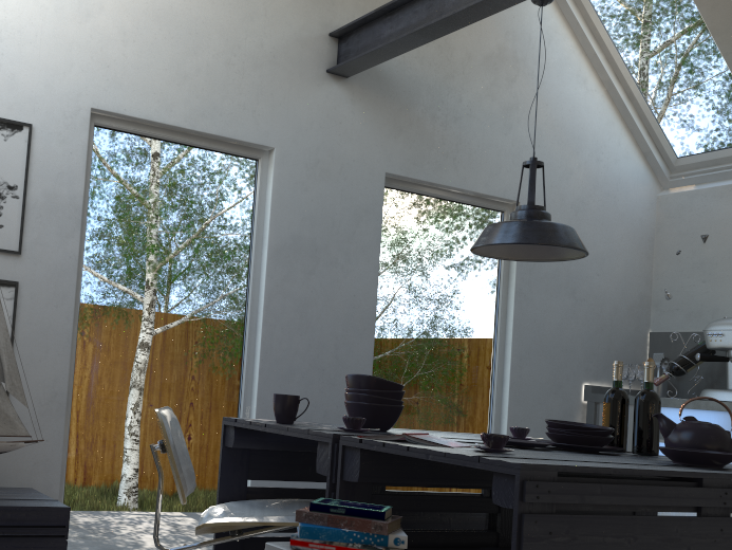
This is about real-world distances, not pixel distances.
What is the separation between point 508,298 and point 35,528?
10.7 feet

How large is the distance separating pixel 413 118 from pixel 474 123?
0.44 meters

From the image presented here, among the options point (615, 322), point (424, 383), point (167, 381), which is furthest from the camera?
point (615, 322)

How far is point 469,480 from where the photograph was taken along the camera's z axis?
3.13 m

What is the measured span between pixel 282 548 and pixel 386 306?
2.78 metres

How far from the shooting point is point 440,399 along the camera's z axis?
17.5 feet

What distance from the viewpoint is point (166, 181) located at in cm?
443

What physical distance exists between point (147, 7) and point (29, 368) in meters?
1.79

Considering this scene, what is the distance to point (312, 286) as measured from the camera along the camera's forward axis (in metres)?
4.78

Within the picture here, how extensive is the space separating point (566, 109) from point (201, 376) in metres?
2.91

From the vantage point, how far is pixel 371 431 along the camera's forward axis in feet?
11.6

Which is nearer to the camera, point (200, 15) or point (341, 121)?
point (200, 15)

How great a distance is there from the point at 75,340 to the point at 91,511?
80 cm

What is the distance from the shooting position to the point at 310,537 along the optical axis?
242 cm

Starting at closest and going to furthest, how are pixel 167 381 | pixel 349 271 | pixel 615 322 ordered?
pixel 167 381 < pixel 349 271 < pixel 615 322

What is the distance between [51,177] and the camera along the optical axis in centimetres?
400

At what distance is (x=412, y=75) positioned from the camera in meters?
5.26

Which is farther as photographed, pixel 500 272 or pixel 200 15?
pixel 500 272

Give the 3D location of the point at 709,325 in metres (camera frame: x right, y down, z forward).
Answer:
(1.87, 0.29, 5.53)

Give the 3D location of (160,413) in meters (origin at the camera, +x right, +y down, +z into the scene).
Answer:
(-0.71, 0.47, 3.09)

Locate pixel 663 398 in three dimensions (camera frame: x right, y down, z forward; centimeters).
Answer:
(162, 69, 546)

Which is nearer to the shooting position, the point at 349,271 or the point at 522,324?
the point at 349,271

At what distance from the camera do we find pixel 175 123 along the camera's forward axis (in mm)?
4382
